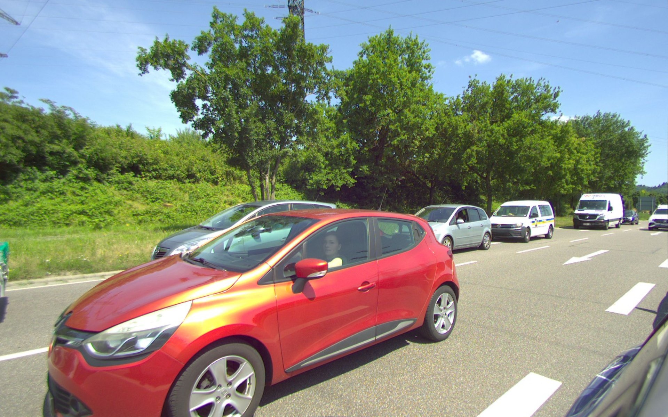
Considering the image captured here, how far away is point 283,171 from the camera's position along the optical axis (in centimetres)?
2726

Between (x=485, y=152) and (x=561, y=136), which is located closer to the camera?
(x=485, y=152)

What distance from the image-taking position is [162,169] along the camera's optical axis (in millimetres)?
20697

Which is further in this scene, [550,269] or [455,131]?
[455,131]

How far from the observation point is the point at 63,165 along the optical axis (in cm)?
1662

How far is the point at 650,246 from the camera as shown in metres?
12.9

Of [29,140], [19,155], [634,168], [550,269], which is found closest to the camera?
[550,269]

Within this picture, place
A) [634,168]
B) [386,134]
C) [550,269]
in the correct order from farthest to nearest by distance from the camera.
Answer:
[634,168] > [386,134] > [550,269]

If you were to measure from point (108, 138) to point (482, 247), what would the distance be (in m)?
18.4

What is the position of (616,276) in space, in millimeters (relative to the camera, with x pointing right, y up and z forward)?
(6200, -1488, 7468)

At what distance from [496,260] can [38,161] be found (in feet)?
65.8

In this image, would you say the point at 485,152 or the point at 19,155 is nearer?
the point at 19,155

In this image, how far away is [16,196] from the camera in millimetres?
14471

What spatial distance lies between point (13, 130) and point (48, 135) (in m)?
2.69

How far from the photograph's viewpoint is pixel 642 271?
794 centimetres

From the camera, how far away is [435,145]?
32084 mm

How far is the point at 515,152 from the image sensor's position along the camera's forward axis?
24.9 metres

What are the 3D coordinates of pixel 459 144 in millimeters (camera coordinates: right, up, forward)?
(8803, 3956, 23491)

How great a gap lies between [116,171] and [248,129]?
11.3 meters

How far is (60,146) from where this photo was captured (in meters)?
16.4

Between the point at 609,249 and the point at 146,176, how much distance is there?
2231 centimetres

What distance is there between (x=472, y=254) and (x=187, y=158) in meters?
18.2

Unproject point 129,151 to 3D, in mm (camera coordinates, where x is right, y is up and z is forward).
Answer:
(-11292, 2909, 19553)
